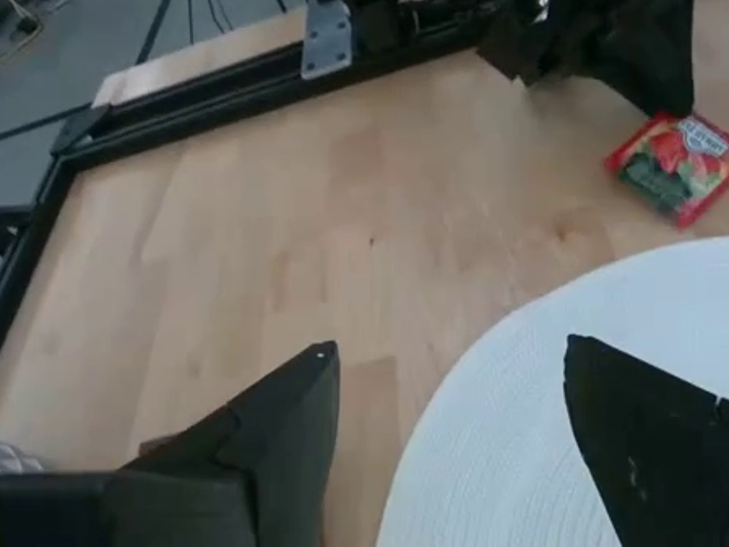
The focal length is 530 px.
**For a 5 in opening, is the red tea sachet narrow enough?
1. No
2. Yes**
2.

**Range to the red tea sachet?
1. 7.1 in
2. 4.1 in
3. 12.2 in
4. 21.2 in**
3.

